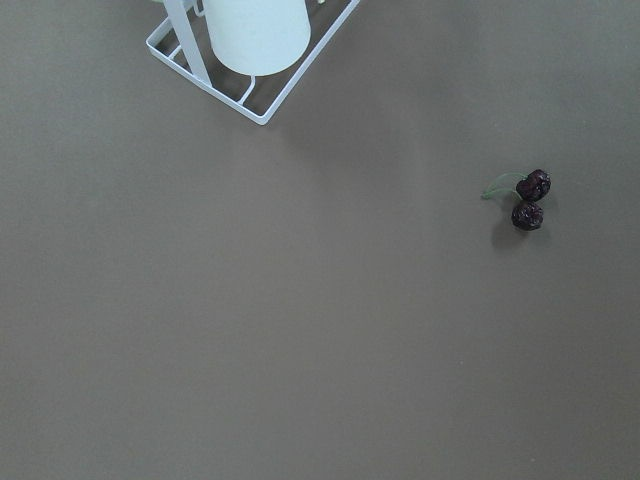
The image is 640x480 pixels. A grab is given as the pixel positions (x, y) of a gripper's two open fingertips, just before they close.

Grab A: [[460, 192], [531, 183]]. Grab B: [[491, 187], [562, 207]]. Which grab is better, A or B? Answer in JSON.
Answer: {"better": "B", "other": "finger_hits_object"}

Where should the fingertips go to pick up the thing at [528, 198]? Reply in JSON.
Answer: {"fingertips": [[501, 197], [551, 209]]}

